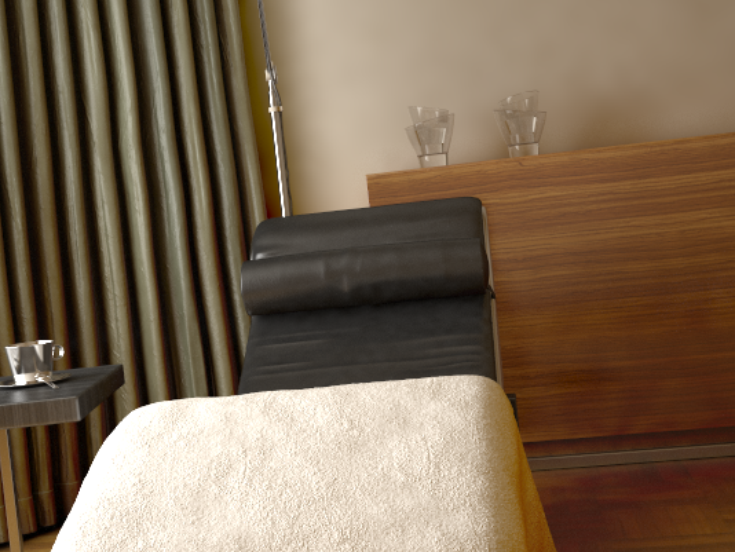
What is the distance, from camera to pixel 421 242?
2.78 m

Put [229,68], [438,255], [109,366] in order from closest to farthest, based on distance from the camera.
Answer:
[109,366], [438,255], [229,68]

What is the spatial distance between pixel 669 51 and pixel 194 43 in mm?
1475

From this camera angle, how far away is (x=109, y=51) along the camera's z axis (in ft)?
11.6

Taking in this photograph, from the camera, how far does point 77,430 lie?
354 cm

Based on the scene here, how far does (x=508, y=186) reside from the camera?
137 inches

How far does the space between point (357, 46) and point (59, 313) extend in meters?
1.31

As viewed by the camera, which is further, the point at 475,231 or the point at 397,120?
the point at 397,120

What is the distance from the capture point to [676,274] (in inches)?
135

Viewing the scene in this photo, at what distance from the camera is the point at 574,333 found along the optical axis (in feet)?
11.4

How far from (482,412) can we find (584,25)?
2.39 meters

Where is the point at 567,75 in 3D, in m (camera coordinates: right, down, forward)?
(0.63, -0.64, 3.87)

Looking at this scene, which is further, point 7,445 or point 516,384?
point 516,384

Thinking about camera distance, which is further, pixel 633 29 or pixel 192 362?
pixel 633 29

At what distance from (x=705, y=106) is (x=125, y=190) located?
180 cm

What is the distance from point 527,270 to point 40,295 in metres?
1.38

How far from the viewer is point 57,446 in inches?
135

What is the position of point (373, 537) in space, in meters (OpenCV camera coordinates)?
(0.01, 0.32, 1.50)

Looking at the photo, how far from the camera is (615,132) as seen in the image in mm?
3861

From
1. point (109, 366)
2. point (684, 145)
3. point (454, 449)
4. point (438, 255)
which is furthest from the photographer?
point (684, 145)

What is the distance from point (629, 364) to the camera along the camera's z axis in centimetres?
346

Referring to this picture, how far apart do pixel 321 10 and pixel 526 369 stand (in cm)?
136

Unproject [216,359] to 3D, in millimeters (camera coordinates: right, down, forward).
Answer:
(-455, 253, 3649)
